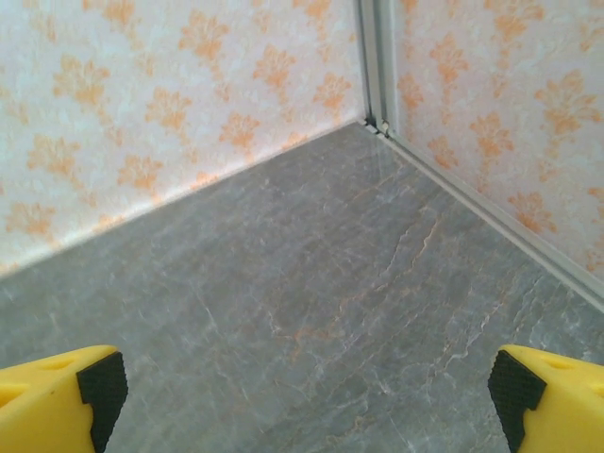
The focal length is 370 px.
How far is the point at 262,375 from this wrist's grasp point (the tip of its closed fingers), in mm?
219

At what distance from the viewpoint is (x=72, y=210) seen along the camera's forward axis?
0.469 m

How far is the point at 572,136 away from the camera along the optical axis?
0.300 m

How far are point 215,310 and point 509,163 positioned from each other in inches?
12.98

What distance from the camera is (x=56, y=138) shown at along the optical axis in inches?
16.34

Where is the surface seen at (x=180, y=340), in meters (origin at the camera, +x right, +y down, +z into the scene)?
(-0.113, 0.105, 0.331)

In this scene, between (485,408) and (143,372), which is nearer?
(485,408)

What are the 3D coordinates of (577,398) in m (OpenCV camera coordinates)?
(0.048, 0.031, 0.065)

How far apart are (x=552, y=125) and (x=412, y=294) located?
0.187 meters

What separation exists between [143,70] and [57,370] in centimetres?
41.3

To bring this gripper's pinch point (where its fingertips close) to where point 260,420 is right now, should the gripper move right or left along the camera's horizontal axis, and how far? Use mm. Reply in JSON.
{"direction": "left", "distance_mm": 34}

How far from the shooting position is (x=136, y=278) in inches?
15.63

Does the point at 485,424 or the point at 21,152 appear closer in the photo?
the point at 485,424

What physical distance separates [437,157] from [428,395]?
1.085 feet

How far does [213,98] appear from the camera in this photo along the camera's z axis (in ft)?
1.515

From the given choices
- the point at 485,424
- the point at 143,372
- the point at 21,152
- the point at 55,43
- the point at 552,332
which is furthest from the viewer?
the point at 21,152

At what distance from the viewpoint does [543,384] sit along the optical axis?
0.074 meters

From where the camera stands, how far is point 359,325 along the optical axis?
306mm

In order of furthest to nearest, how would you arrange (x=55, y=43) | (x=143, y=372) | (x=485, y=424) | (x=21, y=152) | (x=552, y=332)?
(x=21, y=152) → (x=55, y=43) → (x=143, y=372) → (x=552, y=332) → (x=485, y=424)

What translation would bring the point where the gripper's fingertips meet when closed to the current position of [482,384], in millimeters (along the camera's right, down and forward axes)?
(123, 77, 161)

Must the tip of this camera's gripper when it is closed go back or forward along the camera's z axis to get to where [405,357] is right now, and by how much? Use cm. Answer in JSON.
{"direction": "forward", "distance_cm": 18.6}

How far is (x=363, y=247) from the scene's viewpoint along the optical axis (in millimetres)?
364

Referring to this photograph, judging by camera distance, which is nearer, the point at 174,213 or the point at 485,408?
the point at 485,408

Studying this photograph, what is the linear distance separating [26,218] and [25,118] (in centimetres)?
12.9

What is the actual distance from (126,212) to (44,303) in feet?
0.491

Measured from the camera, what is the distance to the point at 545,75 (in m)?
0.298

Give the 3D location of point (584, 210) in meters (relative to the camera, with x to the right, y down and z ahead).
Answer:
(0.243, -0.011, 0.319)
